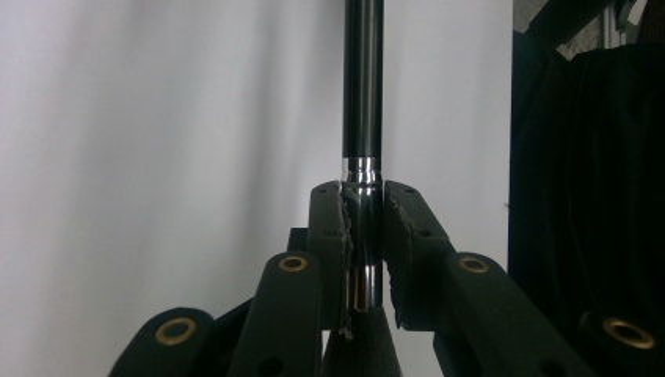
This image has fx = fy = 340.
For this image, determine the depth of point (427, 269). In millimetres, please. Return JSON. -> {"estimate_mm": 71}
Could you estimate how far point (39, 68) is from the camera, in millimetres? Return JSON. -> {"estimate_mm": 159}
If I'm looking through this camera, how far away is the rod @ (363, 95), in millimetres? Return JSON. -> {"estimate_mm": 89}
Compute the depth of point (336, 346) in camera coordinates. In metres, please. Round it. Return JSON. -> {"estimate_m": 0.09}
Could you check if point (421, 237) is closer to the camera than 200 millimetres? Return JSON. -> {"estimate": true}
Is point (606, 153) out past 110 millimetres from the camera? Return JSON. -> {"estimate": true}
